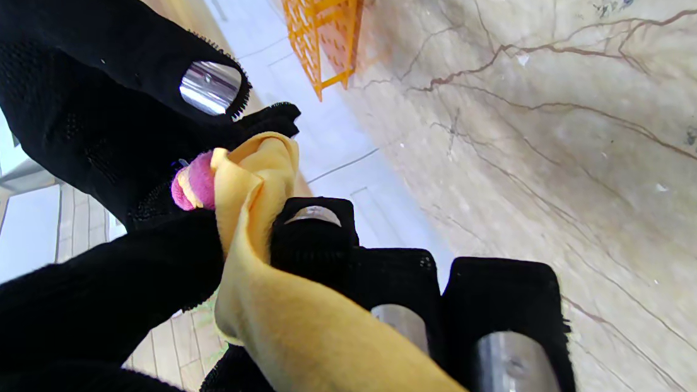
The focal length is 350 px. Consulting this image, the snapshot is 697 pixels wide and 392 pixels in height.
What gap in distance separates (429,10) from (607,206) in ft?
0.53

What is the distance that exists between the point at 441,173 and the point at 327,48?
24.7cm

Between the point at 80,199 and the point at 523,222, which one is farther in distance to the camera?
the point at 80,199

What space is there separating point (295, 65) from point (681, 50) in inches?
24.40

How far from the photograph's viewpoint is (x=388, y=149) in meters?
0.48

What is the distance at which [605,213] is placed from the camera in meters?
0.18

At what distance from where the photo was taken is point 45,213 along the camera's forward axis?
1.910 feet

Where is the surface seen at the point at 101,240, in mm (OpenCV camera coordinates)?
(-408, 72, 532)

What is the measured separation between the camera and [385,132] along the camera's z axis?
18.28 inches

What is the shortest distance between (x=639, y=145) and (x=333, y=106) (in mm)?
498

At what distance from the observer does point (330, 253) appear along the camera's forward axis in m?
0.08

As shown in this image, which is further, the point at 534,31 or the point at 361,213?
the point at 361,213

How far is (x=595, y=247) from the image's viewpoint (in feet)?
0.66

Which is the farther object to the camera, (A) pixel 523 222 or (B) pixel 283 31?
(B) pixel 283 31

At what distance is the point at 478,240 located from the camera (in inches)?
13.64

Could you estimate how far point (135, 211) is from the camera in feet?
0.44

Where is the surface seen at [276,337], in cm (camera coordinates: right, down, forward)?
(-1.3, 2.6, 6.1)

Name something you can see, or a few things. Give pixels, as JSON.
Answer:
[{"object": "cloth", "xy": [279, 298]}, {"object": "rack", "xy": [322, 27]}]
